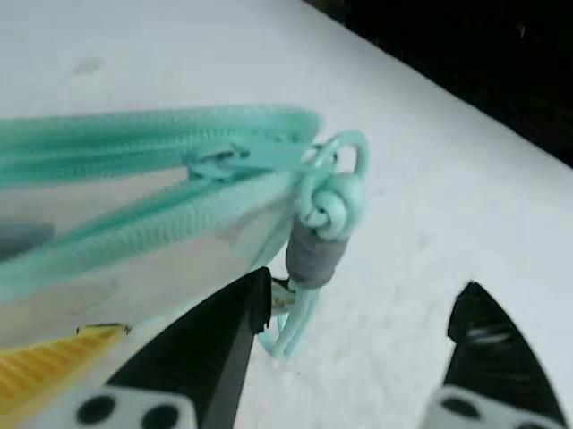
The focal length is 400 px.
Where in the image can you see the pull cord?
[315,255]

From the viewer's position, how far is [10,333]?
9.98 inches

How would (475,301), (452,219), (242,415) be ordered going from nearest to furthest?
(475,301)
(242,415)
(452,219)

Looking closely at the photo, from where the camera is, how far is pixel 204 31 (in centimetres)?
39.7

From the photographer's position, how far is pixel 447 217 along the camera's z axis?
35.3 cm

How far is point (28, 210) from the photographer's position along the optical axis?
0.292m

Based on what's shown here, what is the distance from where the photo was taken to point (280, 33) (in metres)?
0.413

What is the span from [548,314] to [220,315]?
1.055 feet

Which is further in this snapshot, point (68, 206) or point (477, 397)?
point (68, 206)

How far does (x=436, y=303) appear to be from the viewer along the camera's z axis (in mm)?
317

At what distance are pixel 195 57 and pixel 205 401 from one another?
36.1 cm

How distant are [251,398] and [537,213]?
0.300 metres

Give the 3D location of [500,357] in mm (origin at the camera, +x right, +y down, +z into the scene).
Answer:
(46, 32, 91)

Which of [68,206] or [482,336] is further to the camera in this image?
[68,206]

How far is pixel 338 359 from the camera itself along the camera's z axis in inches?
11.21

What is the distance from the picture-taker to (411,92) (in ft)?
1.346

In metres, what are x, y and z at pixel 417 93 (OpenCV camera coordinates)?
(0.124, -0.124, 0.411)

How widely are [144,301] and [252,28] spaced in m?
0.288
